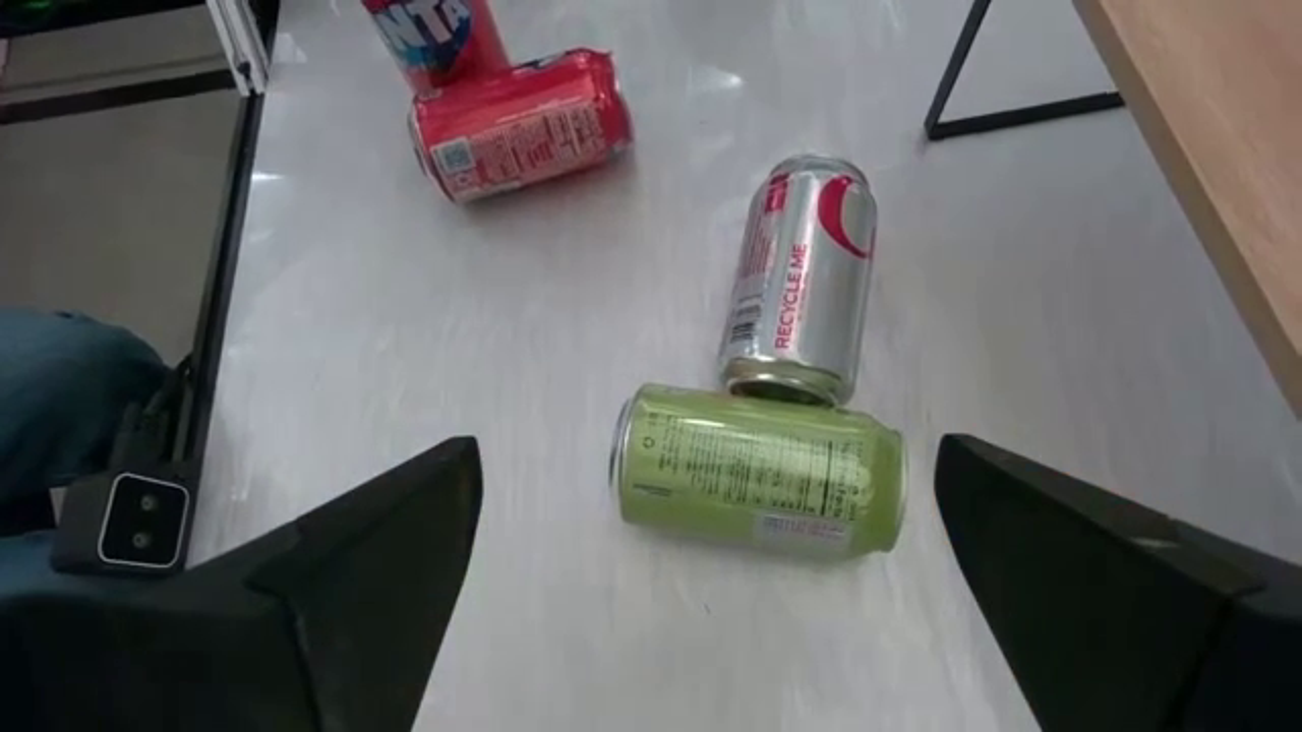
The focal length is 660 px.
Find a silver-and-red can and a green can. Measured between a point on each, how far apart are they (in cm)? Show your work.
Silver-and-red can: pixel (794, 334), depth ≈ 29.1 cm
Green can: pixel (739, 470), depth ≈ 27.2 cm
Difference across the image ≈ 6.3 cm
Depth difference = 29.1 − 27.2 = 1.9 cm
Distance = √(difference across the image² + depth difference²) = √(6.3² + 1.9²) = 6.6 cm
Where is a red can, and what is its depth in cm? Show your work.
Location: (525, 125)
Opposite edges: (418, 156), (619, 97)
Size in pixels = √((619 − 418)² + (156 − 97)²) = 209 px
Physical size ≈ 11.5 cm
Distance from the camera = focal length × physical size ÷ size in pixels = 660 × 11.5 ÷ 209 = 36.3 cm
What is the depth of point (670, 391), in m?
0.298
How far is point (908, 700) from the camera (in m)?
0.291
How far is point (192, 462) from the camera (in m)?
0.368
